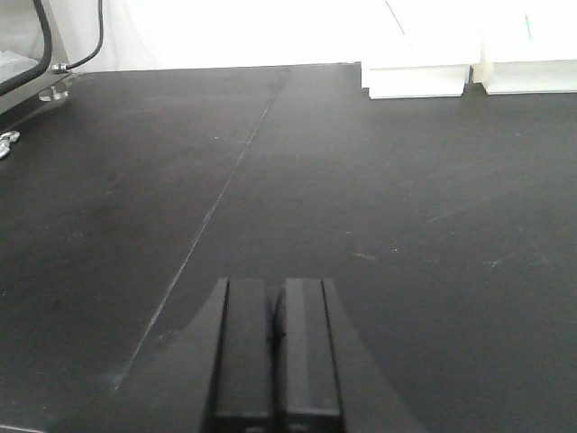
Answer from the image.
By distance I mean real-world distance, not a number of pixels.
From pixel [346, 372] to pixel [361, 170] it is 16.1 in.
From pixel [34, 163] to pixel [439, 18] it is 26.3 in.
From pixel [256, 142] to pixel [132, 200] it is 7.0 in.
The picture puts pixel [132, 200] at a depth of 18.6 in.
